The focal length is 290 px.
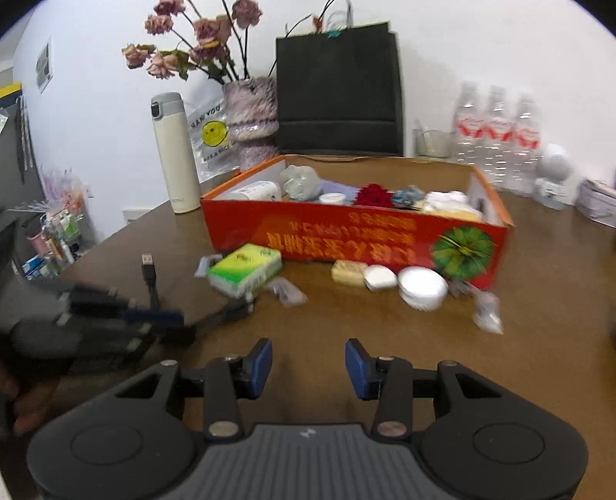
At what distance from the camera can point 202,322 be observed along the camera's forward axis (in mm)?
238

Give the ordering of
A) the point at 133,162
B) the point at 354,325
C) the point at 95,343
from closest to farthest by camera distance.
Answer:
the point at 95,343 → the point at 354,325 → the point at 133,162

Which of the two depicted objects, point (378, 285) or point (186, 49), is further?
point (186, 49)

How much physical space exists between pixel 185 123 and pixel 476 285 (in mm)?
505

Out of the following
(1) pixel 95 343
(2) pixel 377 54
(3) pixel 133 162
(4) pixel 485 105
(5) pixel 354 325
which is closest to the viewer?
(1) pixel 95 343

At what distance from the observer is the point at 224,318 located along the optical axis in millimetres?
242

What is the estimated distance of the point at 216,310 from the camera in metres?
0.251

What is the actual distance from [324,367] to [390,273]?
112mm

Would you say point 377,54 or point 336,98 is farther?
point 336,98

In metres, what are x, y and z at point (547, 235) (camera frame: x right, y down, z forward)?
(0.369, -0.065, 0.324)

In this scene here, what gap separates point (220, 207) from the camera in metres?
0.304

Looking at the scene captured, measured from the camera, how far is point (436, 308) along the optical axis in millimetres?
231

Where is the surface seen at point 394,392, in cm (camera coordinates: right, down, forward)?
(2.4, 3.2, 7.3)

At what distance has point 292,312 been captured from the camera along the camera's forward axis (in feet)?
0.810

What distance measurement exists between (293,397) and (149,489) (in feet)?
0.494

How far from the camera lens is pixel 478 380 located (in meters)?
0.073

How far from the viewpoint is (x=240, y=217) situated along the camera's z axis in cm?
30.3

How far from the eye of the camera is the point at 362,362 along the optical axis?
0.333ft

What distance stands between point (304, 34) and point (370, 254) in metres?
0.497

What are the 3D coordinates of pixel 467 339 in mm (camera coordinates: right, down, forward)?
(126, 48, 199)

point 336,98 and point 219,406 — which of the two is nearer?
point 219,406

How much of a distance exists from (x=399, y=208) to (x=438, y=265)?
186 millimetres

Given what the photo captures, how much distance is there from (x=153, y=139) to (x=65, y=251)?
1.093 metres
